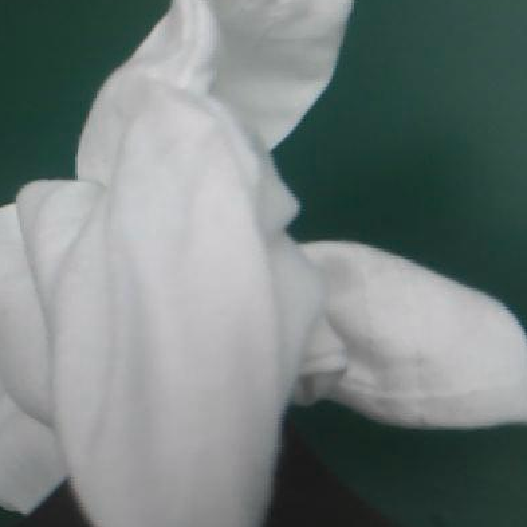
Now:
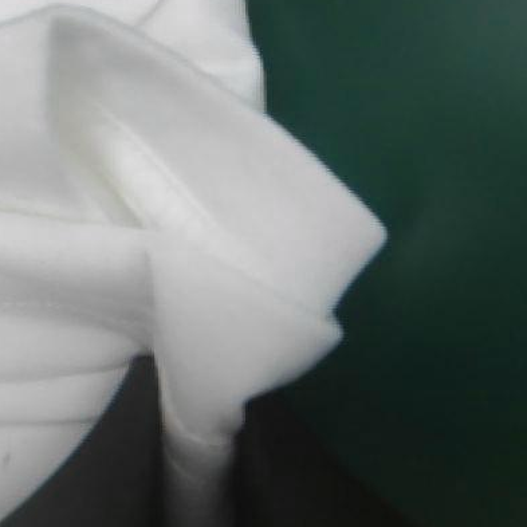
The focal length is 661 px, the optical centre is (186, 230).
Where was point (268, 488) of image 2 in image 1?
on the gripper
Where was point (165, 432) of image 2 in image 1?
on the gripper
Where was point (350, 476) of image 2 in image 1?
on the gripper
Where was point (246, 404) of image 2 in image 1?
on the gripper
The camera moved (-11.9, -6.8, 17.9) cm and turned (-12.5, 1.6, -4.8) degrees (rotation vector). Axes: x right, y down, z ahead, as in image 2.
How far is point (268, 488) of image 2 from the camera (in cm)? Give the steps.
Match in image 1: it moves with the camera, so can't triangulate
Depth ≈ 7.7 cm
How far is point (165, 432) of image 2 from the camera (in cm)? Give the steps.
Match in image 1: it moves with the camera, so can't triangulate
Depth ≈ 9.7 cm
